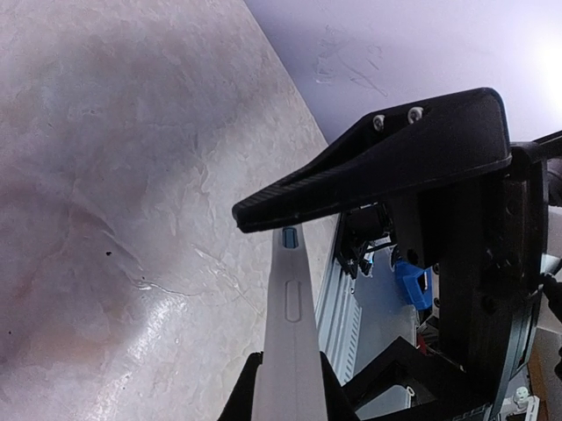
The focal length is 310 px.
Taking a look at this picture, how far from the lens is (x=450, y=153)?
7.3 cm

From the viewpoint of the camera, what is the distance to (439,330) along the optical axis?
12.7cm

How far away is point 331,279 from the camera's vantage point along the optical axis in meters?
0.44

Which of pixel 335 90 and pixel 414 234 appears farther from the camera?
pixel 335 90

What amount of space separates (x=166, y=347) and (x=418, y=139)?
0.632ft

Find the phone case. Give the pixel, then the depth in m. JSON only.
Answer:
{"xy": [290, 342], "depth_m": 0.063}

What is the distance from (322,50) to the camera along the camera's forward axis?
1.896ft

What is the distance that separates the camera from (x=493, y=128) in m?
0.07

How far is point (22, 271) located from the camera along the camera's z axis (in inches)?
4.72

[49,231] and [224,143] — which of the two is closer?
[49,231]

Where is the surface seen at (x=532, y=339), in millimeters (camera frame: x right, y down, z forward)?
(106, 55, 93)

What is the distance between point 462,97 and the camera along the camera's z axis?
7.1 centimetres

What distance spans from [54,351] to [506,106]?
2.595 feet

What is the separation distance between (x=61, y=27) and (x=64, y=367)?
0.23 metres

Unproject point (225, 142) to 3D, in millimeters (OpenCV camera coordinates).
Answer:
(-59, -71, 314)

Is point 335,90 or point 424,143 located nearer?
point 424,143

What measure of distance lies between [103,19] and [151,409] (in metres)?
0.31

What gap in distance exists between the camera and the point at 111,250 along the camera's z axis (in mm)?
174
